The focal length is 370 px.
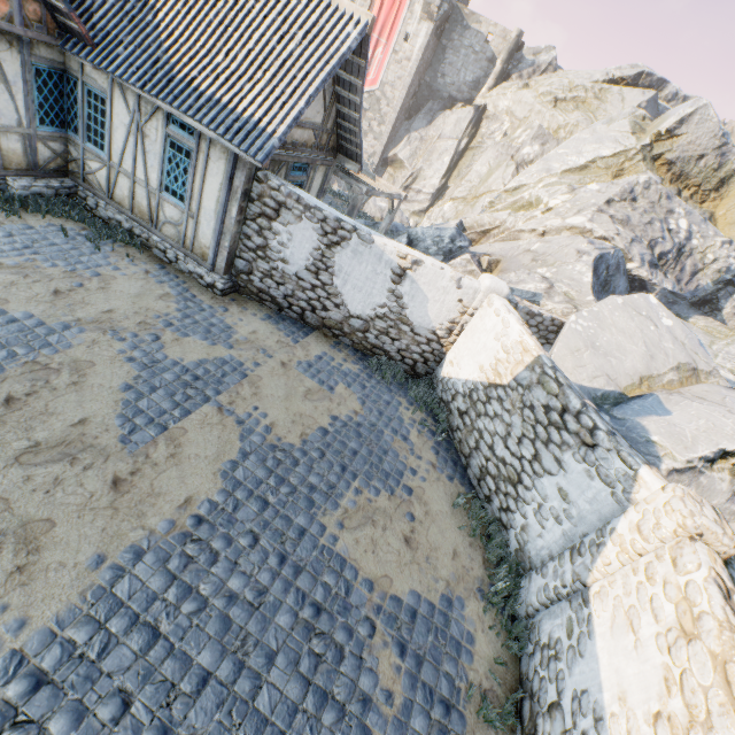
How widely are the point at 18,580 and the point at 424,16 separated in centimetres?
4347

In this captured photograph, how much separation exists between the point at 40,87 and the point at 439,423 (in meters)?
11.9

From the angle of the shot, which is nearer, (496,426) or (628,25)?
(496,426)

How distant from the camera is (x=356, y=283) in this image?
9102 mm

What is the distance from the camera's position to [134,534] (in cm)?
463

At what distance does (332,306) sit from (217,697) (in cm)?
764

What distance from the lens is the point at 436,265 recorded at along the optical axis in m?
8.60

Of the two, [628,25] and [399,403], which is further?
[628,25]

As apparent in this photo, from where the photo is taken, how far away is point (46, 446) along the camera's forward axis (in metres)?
4.96

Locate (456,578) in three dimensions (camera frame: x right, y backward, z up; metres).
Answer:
(1.47, -6.09, -3.49)

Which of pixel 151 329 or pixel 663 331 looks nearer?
pixel 151 329

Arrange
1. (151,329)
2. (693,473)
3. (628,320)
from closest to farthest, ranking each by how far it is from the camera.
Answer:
1. (693,473)
2. (151,329)
3. (628,320)

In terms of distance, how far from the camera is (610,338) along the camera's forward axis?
888 cm

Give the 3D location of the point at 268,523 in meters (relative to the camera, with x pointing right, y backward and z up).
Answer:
(-1.47, -5.45, -2.31)

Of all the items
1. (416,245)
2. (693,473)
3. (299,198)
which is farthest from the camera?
(416,245)

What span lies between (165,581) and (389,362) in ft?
22.2

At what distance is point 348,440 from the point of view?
24.3 feet

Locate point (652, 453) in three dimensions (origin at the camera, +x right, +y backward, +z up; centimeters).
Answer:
(447, -575, -134)

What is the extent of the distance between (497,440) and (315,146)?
28.8 feet

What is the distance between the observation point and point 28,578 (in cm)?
392

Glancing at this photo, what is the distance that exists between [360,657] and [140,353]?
6.11 metres

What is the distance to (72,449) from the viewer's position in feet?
16.6

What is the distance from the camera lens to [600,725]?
3.90 m
